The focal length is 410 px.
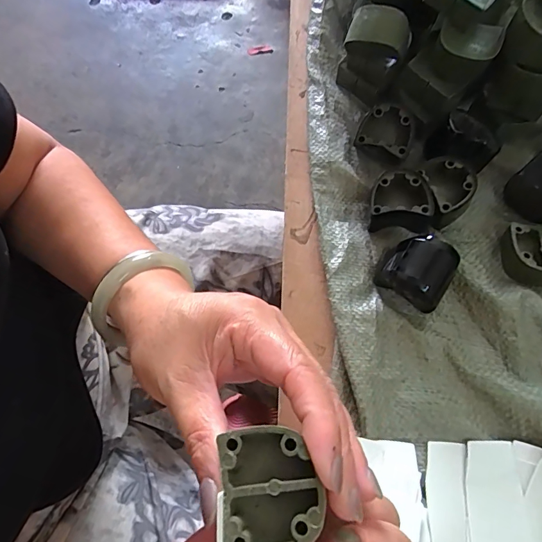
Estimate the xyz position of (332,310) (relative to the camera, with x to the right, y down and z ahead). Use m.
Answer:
(0.044, 0.027, 0.291)

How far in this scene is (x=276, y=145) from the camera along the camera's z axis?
3.939 feet

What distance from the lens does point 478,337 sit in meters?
0.297

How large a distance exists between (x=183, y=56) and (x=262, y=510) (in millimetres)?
1473

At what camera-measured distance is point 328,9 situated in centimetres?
40.1

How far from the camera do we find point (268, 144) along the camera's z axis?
1214mm

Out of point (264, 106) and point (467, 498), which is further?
point (264, 106)

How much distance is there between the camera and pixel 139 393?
46.0cm

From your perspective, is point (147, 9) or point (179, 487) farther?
point (147, 9)

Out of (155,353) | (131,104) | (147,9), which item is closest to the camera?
(155,353)

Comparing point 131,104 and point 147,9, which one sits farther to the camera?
point 147,9

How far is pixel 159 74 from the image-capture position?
130.4cm

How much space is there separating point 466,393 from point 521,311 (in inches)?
2.74

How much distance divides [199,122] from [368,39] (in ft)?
3.361

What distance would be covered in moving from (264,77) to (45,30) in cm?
82.2

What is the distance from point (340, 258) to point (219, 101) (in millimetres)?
1135

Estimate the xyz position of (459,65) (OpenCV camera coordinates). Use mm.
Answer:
(149, -164, 311)

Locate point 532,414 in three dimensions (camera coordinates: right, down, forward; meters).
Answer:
(0.167, 0.090, 0.266)

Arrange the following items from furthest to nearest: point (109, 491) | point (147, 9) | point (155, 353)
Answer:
point (147, 9), point (109, 491), point (155, 353)

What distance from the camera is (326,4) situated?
0.401 meters

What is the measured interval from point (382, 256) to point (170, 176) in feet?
3.150

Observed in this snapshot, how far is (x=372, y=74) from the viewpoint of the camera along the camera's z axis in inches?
14.03

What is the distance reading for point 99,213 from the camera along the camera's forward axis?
29.9 centimetres
